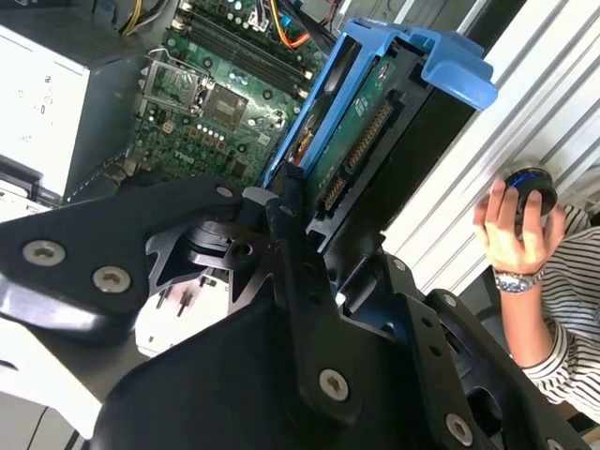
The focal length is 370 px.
### Could you work out the distance between the disk @ (357, 141) and pixel (460, 249)?
50.0 centimetres

### How far away does the disk @ (357, 141) sit from the point where this was shot?
12.1 centimetres

### Distance of pixel (479, 282) from the lens?
89.5 centimetres

### Q: distance between pixel (526, 229) and pixel (479, 282)?
49.6 centimetres

### How far off is pixel (460, 249) from whoever took this picture?
56.1 centimetres

### So how far away from us is pixel (414, 409) in this picture?
7.0 centimetres

